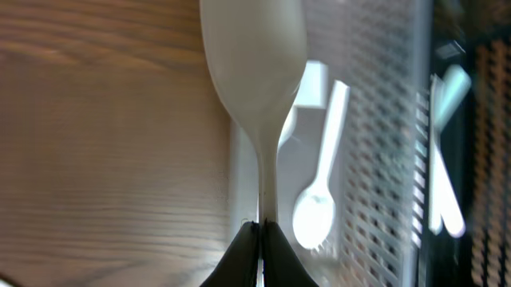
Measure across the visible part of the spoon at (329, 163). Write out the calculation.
Real size ≈ 15.0 cm
Endpoints: (303, 247), (347, 106)
Size in pixels = sqrt((347 - 303)^2 + (247 - 106)^2) = 148 px
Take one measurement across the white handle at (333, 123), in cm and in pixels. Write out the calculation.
Real size ≈ 10.1 cm
Endpoints: (320, 180), (343, 83)
Size in pixels = sqrt((343 - 320)^2 + (180 - 83)^2) = 100 px
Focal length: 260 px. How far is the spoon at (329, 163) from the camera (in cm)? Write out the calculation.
Depth = focal length * real size / size in pixels = 260 * 15.0 / 148 = 26.4 cm
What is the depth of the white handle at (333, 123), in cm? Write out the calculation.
Depth = focal length * real size / size in pixels = 260 * 10.1 / 100 = 26.3 cm
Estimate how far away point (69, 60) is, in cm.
22.9
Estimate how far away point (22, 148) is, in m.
0.23
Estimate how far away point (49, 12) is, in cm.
22.7
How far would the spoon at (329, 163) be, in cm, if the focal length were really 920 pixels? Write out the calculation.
Depth = focal length * real size / size in pixels = 920 * 15.0 / 148 = 93.2 cm
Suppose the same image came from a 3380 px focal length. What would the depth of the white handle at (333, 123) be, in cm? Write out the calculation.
Depth = focal length * real size / size in pixels = 3380 * 10.1 / 100 = 341.4 cm
